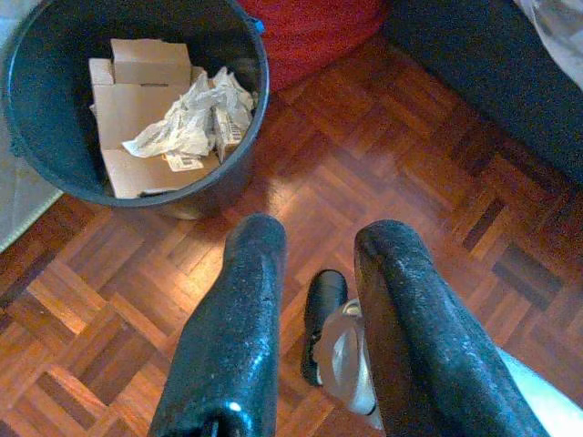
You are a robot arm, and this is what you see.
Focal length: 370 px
The z-distance from the camera to the surface at x=541, y=254 is 683 millimetres.
The camera's distance to the surface at x=373, y=83 is greater than its distance to the surface at x=130, y=52 by 213 millimetres.
Between the surface at x=12, y=71 and the surface at x=176, y=78, the nearer to the camera turns out to be the surface at x=12, y=71.
In this image, the depth of the surface at x=292, y=29 is roughly 578 millimetres.
Along the camera's viewing axis, the surface at x=348, y=21 is 640 millimetres out.
